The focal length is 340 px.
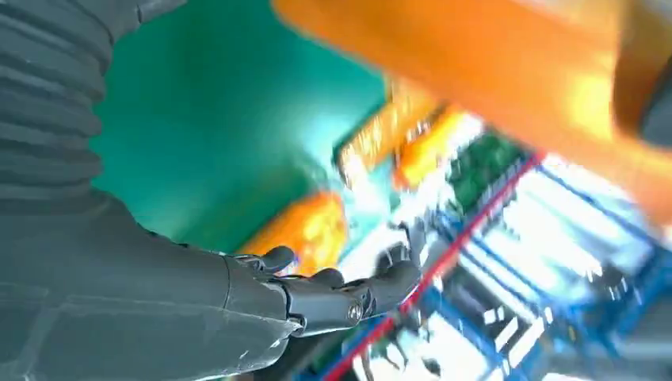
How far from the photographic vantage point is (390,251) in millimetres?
1193

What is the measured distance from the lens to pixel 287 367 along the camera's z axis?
779 mm

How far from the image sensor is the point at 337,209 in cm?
47.4

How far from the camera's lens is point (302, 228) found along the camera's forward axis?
43.2 cm
